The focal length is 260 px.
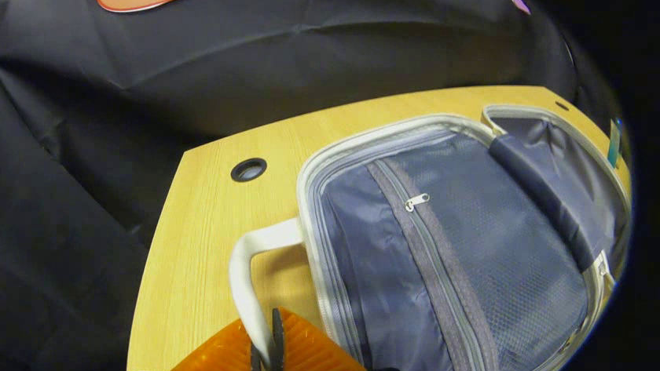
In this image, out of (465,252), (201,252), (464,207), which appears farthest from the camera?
(201,252)

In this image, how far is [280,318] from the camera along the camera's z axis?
4.60 inches

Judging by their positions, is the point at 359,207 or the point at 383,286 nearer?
the point at 383,286

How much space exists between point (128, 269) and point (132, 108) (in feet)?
1.341

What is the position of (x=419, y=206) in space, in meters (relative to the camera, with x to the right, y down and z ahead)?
(0.071, 0.017, 0.189)

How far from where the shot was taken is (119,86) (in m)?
0.294

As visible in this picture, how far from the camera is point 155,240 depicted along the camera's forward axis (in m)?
0.237

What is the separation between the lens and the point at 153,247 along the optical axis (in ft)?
0.748

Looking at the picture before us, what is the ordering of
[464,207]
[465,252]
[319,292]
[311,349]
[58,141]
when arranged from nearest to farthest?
[311,349] → [319,292] → [465,252] → [464,207] → [58,141]

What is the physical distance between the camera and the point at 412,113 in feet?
1.360

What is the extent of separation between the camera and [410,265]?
0.497ft

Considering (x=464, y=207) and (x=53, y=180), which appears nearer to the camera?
(x=464, y=207)

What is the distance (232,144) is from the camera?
41.4 centimetres

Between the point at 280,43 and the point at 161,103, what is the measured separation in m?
0.241

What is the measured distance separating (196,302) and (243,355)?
0.411 feet

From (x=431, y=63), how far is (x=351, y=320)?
537 mm

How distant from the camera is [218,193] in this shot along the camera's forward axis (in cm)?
30.0

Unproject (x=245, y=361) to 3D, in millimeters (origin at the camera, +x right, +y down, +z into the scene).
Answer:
(-29, 81, 74)

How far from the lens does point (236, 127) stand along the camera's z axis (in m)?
0.438

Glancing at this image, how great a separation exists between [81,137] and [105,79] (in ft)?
0.493

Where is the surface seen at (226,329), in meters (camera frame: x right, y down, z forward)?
(-0.048, 0.082, 0.099)

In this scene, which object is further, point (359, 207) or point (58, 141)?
point (58, 141)

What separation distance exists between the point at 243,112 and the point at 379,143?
0.294 m
